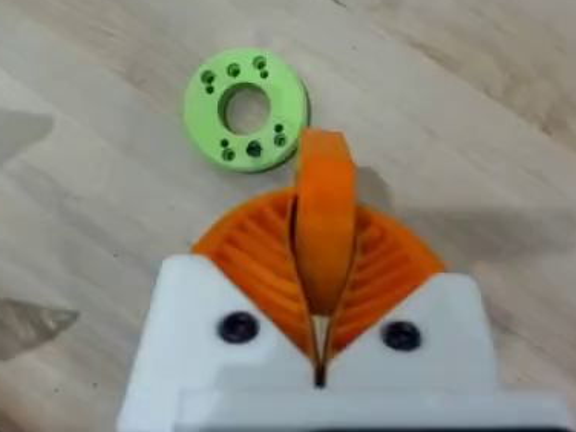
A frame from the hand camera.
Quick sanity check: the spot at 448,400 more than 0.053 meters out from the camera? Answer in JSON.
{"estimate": true}

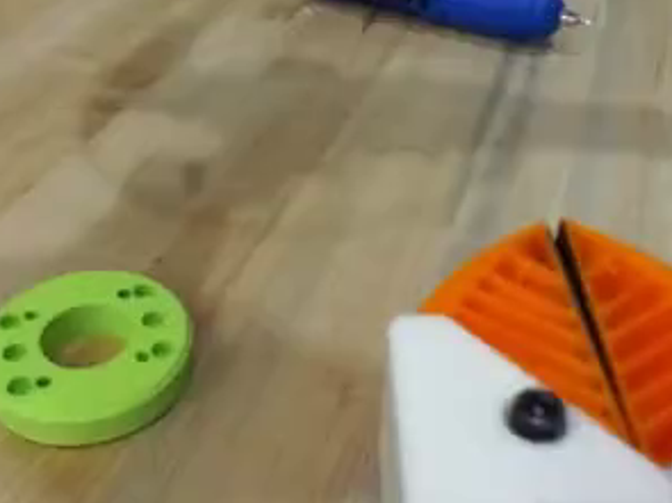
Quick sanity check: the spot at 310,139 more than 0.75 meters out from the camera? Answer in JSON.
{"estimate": false}

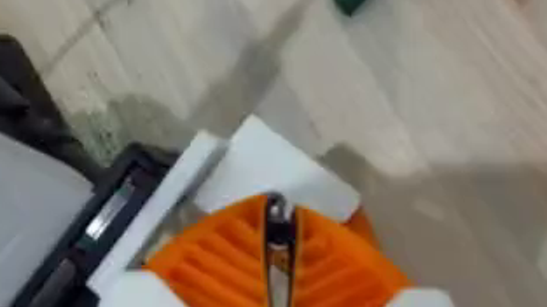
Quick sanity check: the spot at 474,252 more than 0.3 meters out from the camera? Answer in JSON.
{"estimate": true}

